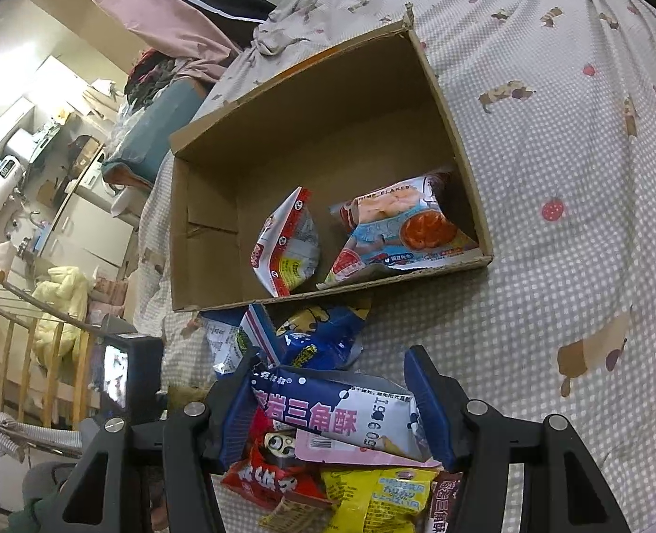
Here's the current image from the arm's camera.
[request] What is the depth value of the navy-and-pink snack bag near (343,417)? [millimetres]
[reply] 91
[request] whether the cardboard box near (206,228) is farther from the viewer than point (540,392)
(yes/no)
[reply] yes
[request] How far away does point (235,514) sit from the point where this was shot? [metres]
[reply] 0.198
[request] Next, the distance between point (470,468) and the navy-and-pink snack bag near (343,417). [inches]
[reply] 2.0
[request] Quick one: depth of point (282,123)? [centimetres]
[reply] 26.9
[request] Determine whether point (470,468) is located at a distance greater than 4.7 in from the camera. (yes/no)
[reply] no
